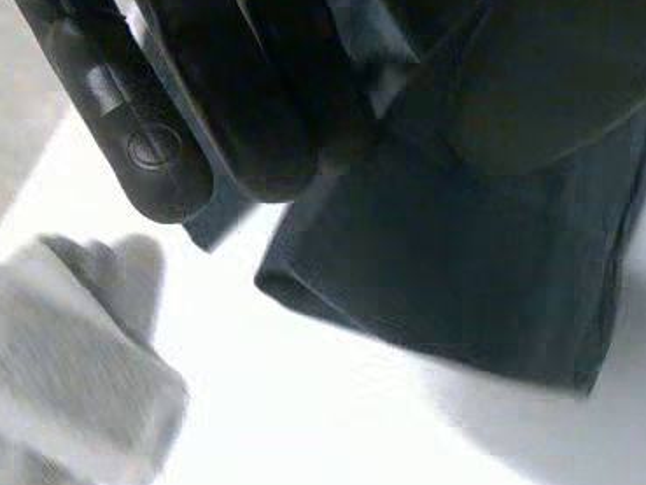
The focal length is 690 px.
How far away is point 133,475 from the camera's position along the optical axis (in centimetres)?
35.2

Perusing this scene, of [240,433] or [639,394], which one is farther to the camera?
[240,433]

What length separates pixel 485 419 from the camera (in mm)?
238

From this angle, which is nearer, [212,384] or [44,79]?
[212,384]

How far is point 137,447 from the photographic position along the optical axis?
35.9 cm

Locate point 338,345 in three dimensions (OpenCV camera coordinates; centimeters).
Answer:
(0.7, 4.4, 29.4)

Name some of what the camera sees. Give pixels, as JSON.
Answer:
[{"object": "shorts", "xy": [491, 258]}, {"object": "crumpled grey towel", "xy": [20, 433]}]

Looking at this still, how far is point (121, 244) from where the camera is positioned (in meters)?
0.441

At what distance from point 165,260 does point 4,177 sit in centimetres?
37.8

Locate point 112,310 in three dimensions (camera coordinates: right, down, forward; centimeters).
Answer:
(-12.0, 3.9, 40.1)

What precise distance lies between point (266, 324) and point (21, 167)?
50.1 centimetres

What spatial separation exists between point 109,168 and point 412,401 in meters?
0.398

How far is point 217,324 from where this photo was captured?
1.181 ft

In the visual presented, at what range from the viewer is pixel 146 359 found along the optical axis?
0.384 m

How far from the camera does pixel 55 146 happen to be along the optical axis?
732mm

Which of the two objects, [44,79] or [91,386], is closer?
[91,386]

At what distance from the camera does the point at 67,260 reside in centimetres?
42.6

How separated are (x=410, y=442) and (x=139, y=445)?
167 millimetres
